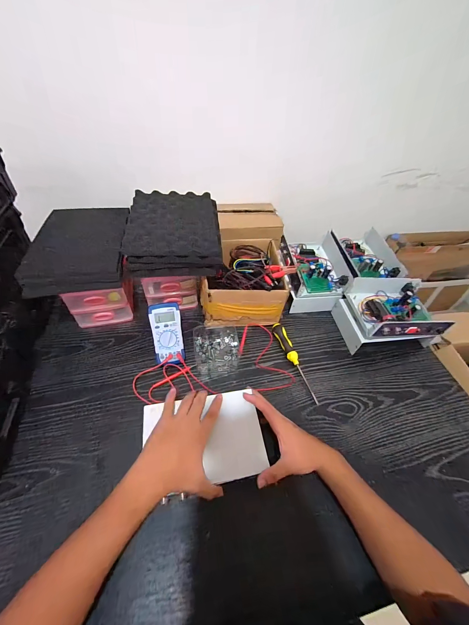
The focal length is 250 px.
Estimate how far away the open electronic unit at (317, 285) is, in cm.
73.4
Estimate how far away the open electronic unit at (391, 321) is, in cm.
65.6
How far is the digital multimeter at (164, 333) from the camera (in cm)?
58.2
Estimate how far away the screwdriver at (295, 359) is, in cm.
60.6
